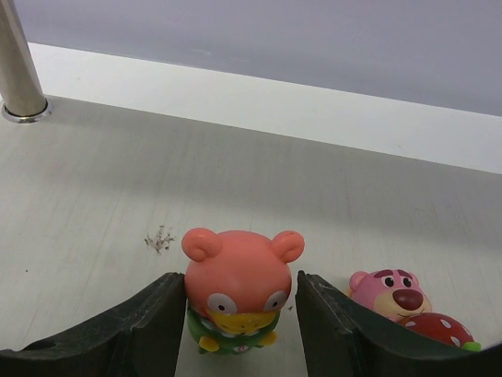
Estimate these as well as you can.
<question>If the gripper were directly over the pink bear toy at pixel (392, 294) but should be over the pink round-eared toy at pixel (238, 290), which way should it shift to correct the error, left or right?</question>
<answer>Left.</answer>
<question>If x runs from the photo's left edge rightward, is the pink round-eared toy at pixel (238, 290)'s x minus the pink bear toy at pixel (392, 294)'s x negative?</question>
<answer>Yes.</answer>
